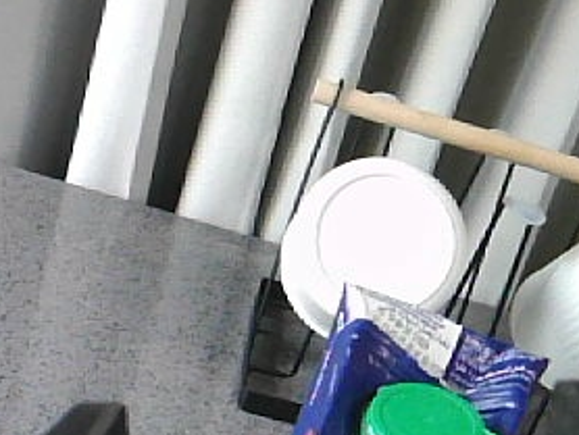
Which is farther away in this picture, the point at 386,71 or the point at 205,396?
the point at 386,71

the point at 150,323 or the point at 452,254 nearer to camera
the point at 452,254

Is the camera more than 10 inches away from the point at 123,40?
yep

What's the depth to the point at 115,296? Roughly is fine.
about 25 inches

distance camera the point at 334,155
Roughly is fine.
about 28 inches

The point at 386,71 is how far from the point at 150,323? Roughly is fine.
about 10 inches

